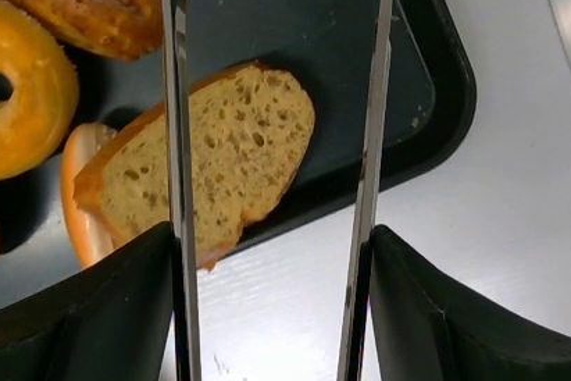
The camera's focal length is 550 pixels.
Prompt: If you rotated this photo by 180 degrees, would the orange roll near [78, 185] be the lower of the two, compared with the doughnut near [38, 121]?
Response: no

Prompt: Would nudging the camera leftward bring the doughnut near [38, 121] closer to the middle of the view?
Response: yes

